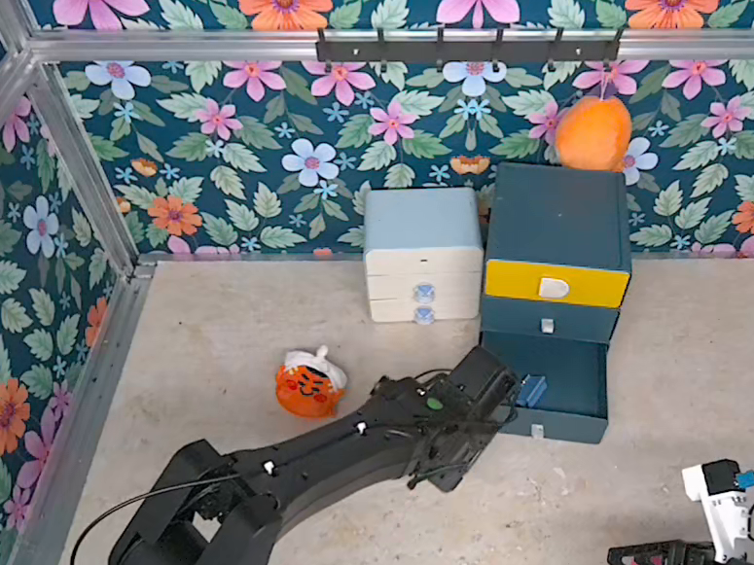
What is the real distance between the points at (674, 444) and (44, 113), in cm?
101.1
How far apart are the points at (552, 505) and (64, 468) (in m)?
0.696
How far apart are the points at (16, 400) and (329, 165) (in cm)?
56.0
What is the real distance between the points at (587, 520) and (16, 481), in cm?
77.2
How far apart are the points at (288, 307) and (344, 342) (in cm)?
11.4
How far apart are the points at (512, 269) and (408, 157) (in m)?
0.303
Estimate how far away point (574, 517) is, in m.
0.936
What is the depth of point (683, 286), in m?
1.209
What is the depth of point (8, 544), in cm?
94.8
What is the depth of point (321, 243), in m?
1.240
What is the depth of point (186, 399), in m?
1.061
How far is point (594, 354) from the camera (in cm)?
107.8
